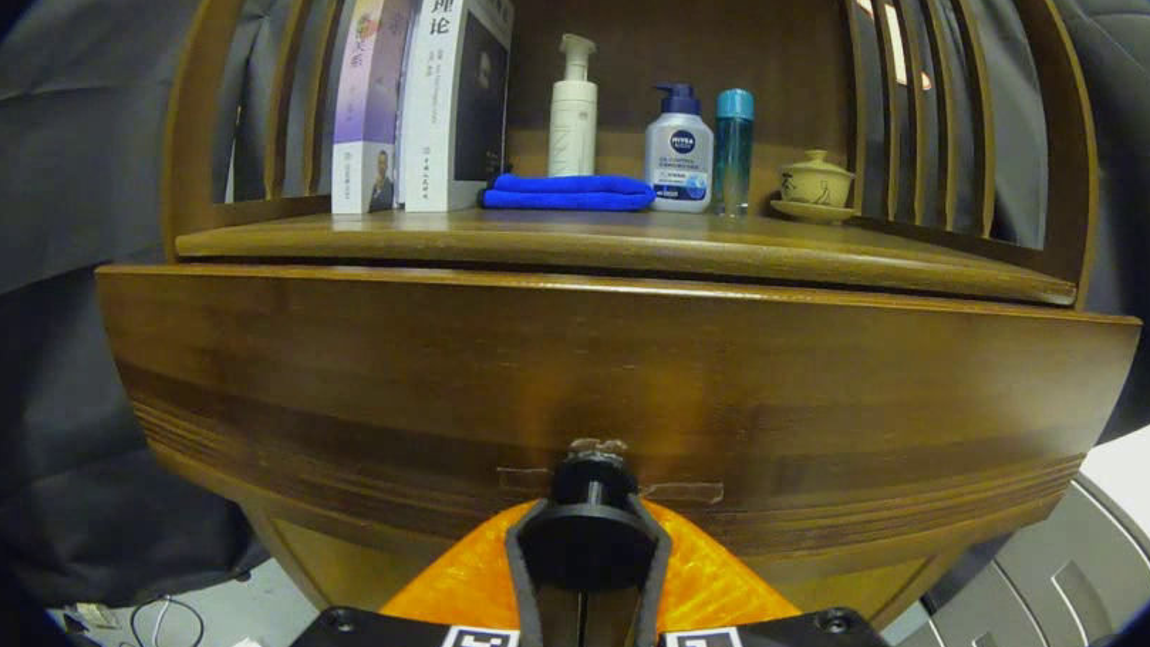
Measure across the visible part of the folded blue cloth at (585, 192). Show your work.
Physical span ≈ 13.6 cm
Endpoints: (484, 192), (654, 192)
Span in the image = 654 - 484 = 170 px
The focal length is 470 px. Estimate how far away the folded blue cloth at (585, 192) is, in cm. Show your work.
Depth = focal length × physical span / span in the image = 470 × 13.6 / 170 = 37.6 cm
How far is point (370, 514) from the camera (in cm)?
16.9
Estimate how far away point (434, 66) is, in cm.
28.0
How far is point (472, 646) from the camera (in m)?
0.062
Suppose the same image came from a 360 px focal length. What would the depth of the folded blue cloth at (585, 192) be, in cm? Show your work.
Depth = focal length × physical span / span in the image = 360 × 13.6 / 170 = 28.8 cm
